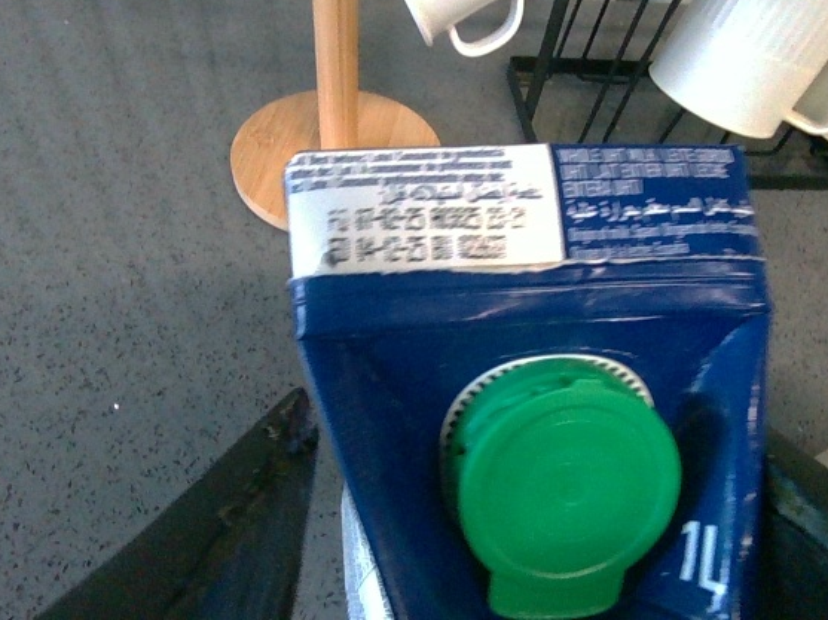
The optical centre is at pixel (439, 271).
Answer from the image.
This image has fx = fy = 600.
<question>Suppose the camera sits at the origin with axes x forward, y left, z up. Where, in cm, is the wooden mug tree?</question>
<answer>[33.1, 5.8, 8.8]</answer>
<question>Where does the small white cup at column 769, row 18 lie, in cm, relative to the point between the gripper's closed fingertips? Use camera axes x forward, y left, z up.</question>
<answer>[19.6, -15.8, 15.0]</answer>
